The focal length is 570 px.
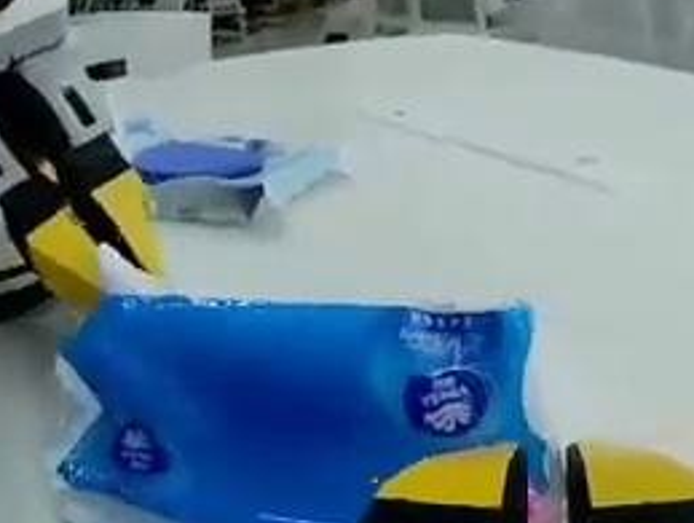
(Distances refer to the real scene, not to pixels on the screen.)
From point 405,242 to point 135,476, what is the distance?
0.20 meters

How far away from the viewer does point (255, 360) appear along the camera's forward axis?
13.7 centimetres

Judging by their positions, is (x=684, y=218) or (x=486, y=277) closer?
(x=486, y=277)

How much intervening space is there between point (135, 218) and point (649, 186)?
326mm

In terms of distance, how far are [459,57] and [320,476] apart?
83.9 centimetres

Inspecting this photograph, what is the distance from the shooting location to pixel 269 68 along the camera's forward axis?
0.82 m

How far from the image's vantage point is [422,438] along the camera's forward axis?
13.7 cm

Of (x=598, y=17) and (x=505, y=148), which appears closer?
(x=505, y=148)

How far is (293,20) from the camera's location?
16.344 feet

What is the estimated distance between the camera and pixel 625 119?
51.2 cm

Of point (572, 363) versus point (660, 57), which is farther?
point (660, 57)

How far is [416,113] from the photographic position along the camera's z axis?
0.54 m

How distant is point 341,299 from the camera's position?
259 millimetres

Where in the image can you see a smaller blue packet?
[210, 167]

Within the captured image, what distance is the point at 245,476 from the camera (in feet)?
0.46

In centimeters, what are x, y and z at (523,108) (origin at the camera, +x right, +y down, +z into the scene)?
(17.9, -15.7, 55.1)

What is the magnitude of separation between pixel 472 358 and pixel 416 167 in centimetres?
28.4

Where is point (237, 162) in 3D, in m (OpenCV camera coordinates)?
(-0.078, -0.065, 0.387)
